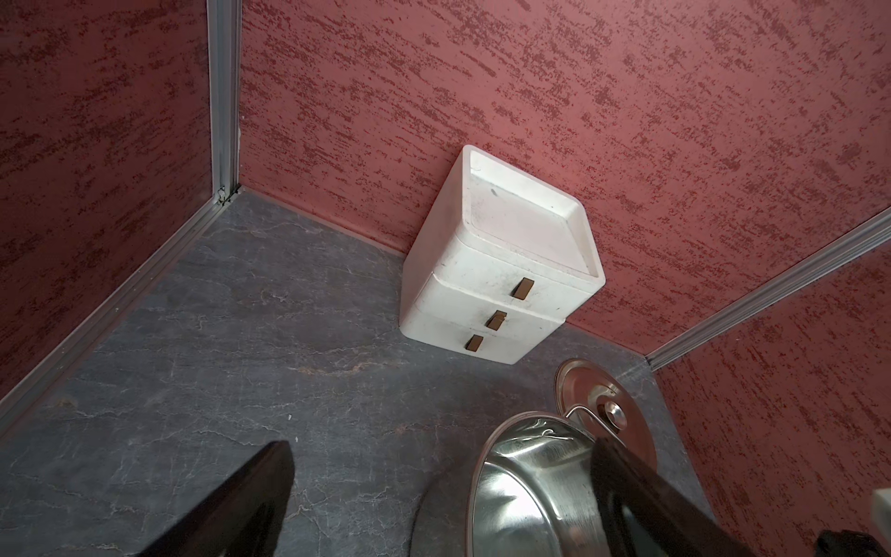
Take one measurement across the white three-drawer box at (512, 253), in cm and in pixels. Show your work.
True span ~ 33.6 cm
Opposite edges: (463, 352), (548, 184)
Apparent span = sqrt((548 - 463)**2 + (352 - 184)**2) = 188 px
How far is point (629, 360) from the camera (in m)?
0.869
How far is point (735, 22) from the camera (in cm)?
43.0
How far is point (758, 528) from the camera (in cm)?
64.2
